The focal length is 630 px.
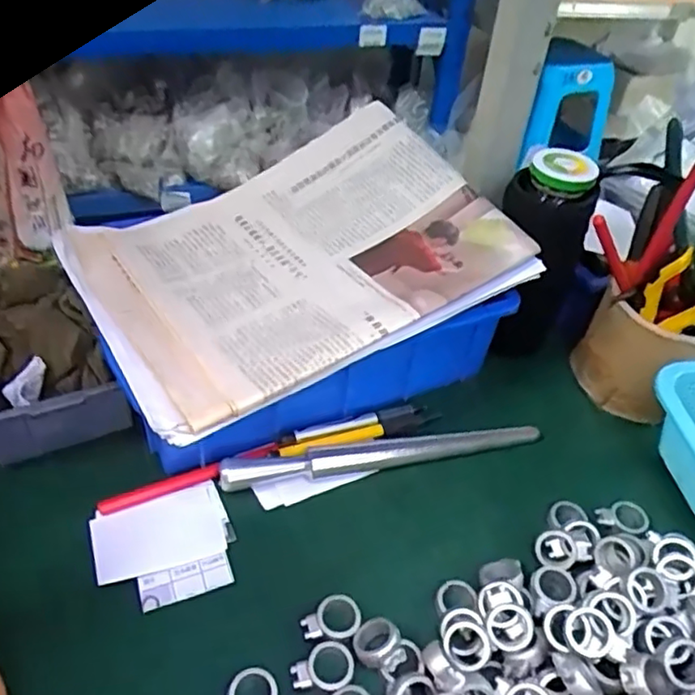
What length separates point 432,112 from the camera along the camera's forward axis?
2356 millimetres

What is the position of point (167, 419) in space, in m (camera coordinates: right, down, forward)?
(-0.104, 0.041, 0.365)

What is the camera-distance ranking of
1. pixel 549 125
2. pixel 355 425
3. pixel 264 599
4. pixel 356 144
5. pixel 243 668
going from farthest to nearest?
pixel 549 125, pixel 356 144, pixel 355 425, pixel 264 599, pixel 243 668

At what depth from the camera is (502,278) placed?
464 millimetres

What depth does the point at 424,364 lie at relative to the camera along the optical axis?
496 millimetres

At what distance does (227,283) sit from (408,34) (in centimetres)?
204.0

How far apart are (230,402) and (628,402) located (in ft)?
1.08

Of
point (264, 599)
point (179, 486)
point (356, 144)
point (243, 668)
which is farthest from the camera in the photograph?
point (356, 144)

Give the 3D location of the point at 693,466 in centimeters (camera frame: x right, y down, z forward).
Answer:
(24.4, 8.4, 44.5)

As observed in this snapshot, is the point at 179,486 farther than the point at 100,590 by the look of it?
Yes

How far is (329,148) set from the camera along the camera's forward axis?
543 mm

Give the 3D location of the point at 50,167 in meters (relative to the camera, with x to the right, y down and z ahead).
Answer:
(-0.845, -0.513, 1.798)

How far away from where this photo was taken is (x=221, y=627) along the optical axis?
0.37 meters

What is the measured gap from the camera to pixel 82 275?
1.506 ft

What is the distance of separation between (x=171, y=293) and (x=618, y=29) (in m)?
2.46

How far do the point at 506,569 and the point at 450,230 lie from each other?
0.25 metres

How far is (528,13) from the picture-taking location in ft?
1.38

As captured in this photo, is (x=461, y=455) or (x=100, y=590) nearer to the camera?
(x=100, y=590)

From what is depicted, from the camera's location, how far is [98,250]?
1.553ft

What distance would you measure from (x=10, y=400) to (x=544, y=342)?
441mm

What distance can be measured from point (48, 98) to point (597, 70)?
1.88m

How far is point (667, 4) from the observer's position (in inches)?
78.93

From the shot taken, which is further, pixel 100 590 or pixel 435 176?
pixel 435 176
